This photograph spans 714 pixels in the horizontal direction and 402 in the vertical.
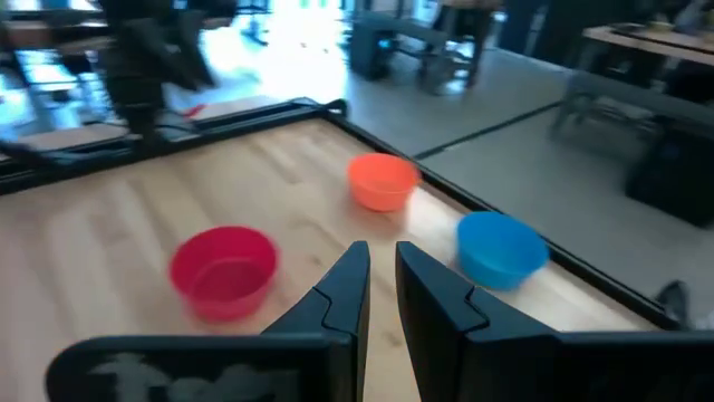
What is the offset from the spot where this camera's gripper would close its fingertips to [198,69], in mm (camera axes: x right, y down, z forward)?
(-169, -148, 253)

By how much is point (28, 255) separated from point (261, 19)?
5.18 metres

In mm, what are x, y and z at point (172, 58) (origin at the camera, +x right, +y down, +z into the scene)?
(-174, -133, 342)

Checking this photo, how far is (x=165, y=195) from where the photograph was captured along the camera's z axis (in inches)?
22.19

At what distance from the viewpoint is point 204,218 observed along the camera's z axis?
1.742 feet

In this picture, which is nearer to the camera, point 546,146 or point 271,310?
point 271,310

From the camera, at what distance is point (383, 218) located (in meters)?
0.57

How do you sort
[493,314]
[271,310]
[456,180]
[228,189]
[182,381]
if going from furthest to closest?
[456,180], [228,189], [271,310], [493,314], [182,381]

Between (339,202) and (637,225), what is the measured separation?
90.48 inches

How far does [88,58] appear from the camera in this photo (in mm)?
338

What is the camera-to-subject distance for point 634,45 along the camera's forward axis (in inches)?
88.32

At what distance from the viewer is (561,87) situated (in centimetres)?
409.2

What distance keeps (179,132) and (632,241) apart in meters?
2.32

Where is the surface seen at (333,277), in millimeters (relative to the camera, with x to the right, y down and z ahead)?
(-5, 17, 80)

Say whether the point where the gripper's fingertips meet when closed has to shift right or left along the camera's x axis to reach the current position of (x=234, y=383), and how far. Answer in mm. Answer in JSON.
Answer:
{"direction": "left", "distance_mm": 22}

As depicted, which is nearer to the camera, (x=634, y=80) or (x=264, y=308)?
(x=264, y=308)

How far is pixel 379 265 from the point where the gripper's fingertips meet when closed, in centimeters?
38.8

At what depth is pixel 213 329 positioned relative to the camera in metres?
0.39

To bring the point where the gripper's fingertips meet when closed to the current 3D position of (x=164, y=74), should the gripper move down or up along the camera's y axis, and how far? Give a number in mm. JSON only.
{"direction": "up", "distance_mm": 140}

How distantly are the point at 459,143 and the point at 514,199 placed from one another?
0.71m

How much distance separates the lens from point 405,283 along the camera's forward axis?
93mm

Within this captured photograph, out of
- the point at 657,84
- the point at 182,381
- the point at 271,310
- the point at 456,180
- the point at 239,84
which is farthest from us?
the point at 239,84

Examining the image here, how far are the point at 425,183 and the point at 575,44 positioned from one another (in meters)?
4.42

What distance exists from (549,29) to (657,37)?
2.12 meters

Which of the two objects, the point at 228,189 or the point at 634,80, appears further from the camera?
the point at 634,80

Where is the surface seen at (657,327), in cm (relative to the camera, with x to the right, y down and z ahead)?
(37.5, 16.0, 44.7)

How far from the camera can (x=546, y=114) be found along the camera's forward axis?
3407 mm
